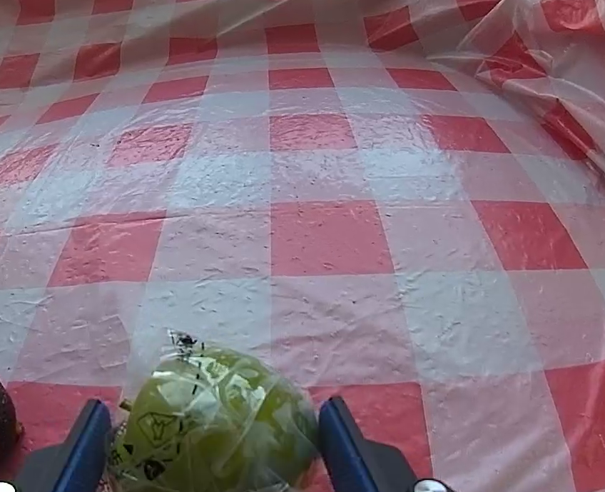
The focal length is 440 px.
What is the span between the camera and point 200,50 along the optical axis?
0.471 metres

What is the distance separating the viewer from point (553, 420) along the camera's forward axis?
0.141 metres

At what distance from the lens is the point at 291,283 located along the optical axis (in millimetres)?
194

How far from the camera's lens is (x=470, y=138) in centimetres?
29.8

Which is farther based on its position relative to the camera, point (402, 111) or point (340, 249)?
point (402, 111)

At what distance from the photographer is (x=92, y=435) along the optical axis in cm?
9.0

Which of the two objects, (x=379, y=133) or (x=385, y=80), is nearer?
(x=379, y=133)

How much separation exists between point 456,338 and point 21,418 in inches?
7.14

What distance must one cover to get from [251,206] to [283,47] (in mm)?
302

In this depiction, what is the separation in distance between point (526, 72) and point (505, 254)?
9.16 inches

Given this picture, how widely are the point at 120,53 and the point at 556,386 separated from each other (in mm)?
517

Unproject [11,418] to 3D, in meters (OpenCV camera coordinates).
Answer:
(-0.102, 0.060, 0.122)

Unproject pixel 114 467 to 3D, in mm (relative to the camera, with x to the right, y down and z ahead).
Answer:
(-45, 55, 92)

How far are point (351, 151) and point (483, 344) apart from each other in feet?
0.512

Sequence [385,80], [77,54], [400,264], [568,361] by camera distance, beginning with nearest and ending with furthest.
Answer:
[568,361] < [400,264] < [385,80] < [77,54]

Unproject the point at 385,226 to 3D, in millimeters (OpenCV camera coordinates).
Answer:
(43, -10, 224)

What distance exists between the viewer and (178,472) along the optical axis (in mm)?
86

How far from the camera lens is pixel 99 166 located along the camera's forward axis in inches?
11.03

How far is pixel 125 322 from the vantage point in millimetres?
177

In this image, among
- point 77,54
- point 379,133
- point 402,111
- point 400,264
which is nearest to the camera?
point 400,264

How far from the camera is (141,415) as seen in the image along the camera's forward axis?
0.091 metres

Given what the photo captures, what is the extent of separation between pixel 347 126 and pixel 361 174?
65mm

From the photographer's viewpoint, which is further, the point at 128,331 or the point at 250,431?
the point at 128,331
